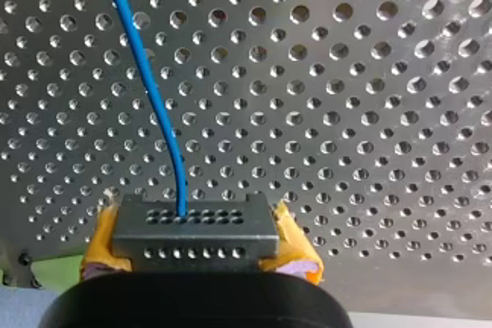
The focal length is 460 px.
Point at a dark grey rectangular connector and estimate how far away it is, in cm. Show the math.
Location: (217, 240)
Endpoints: (114, 234), (276, 232)
Size in the image = √((276 - 114)² + (234 - 232)²) = 162 px
Real size ≈ 4.0 cm
Distance from the camera = focal length × real size / size in the image = 460 × 4.0 / 162 = 11.4 cm
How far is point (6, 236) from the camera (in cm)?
36.7
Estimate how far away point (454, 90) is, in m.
0.237
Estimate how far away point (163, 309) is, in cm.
7.7
